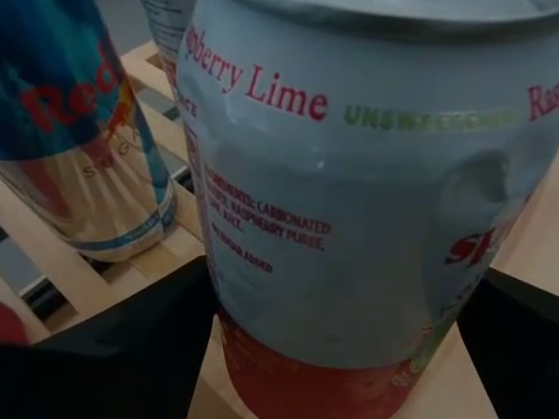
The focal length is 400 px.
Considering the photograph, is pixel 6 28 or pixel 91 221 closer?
pixel 6 28

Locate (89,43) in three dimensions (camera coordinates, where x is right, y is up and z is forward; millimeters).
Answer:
(-51, 45, 110)

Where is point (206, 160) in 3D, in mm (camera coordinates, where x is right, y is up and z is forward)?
(-11, 7, 59)

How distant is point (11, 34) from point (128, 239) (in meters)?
0.084

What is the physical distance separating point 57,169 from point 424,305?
0.113 metres

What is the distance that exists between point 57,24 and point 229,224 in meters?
0.076

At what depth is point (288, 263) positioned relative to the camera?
6.1 cm

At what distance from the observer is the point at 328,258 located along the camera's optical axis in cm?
5.8

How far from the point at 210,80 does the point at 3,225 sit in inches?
6.95

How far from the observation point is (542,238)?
1.146 feet

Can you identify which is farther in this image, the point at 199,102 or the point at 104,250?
the point at 104,250

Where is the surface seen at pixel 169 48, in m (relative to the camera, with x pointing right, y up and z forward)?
(-0.045, 0.067, 0.167)

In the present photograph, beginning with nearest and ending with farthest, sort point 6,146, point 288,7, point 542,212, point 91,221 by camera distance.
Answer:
point 288,7
point 6,146
point 91,221
point 542,212

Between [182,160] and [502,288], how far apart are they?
0.148m

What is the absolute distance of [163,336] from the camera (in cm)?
7.3

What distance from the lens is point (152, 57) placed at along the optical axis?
0.242 metres

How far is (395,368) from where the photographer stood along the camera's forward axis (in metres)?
0.079

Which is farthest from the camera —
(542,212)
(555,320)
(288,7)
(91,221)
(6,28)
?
(542,212)

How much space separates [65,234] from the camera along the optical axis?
15.3 cm

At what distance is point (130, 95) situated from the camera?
13.3 centimetres

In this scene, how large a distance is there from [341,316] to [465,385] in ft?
0.905

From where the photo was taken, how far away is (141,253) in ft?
0.548

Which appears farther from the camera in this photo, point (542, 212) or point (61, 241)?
point (542, 212)
